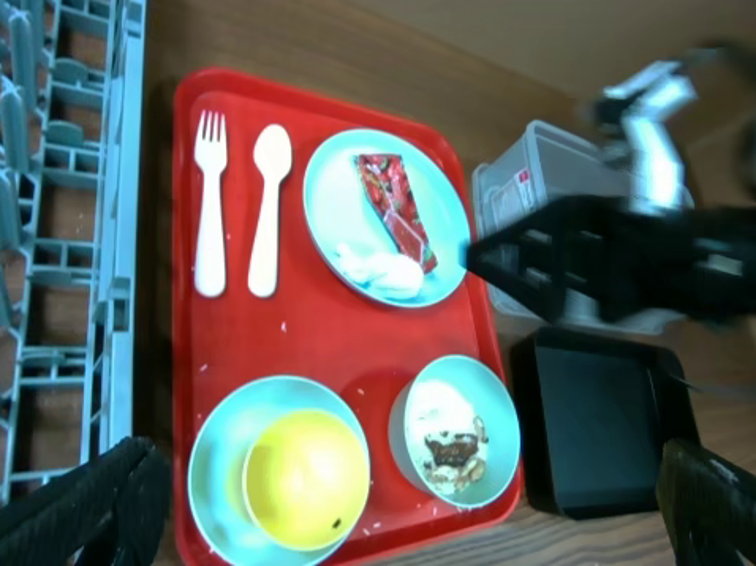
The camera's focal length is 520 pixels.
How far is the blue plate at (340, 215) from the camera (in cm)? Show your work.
Real size ≈ 18.3 cm
Edge pixels: (316, 149), (455, 288)
Size in the image = √((455 − 316)² + (288 − 149)²) = 197 px
Distance from the camera = focal length × real size / size in the image = 520 × 18.3 / 197 = 48.3 cm
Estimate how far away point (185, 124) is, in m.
0.415
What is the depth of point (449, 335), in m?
0.497
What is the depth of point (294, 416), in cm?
30.3
